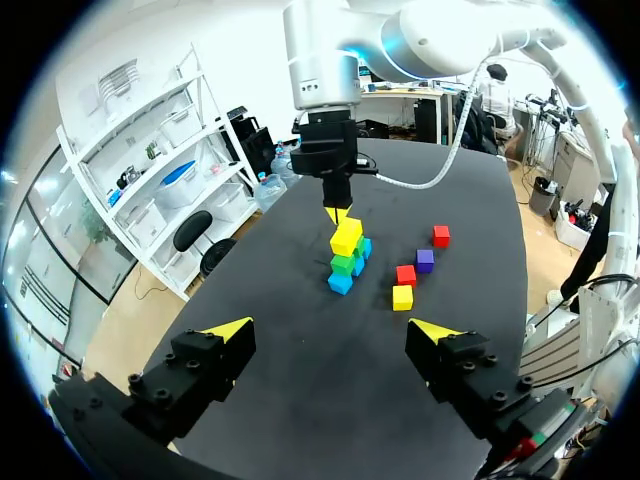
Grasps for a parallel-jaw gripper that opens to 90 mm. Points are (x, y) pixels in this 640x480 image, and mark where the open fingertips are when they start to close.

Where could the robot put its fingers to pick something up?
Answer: [[427, 239], [451, 240]]

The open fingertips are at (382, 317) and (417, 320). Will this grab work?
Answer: No

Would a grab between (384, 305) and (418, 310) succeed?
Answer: Yes

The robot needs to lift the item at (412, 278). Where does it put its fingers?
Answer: [[388, 288], [419, 293]]

